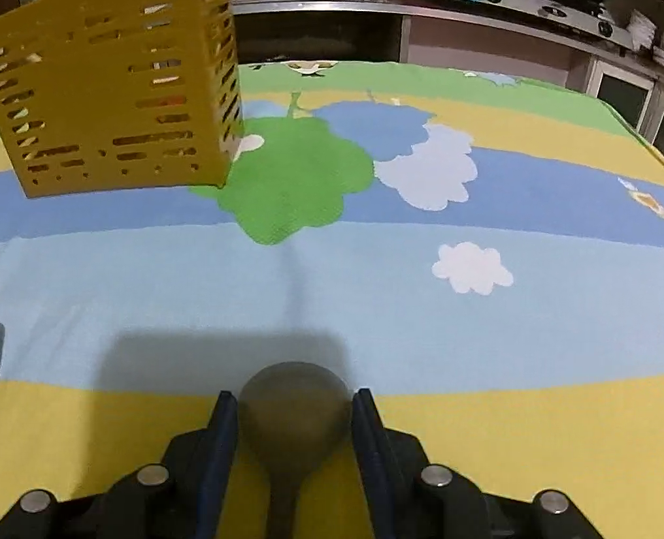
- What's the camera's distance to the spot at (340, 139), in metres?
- The camera is 0.263 m from the spot at (340, 139).
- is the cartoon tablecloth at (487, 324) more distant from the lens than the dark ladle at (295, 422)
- Yep
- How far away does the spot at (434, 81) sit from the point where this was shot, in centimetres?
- The depth is 36.9 cm.
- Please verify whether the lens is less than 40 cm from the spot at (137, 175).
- Yep
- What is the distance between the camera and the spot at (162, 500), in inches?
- The spot at (162, 500) sits about 2.5 in away.
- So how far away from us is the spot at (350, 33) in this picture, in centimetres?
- Somewhere near 90.5 cm.
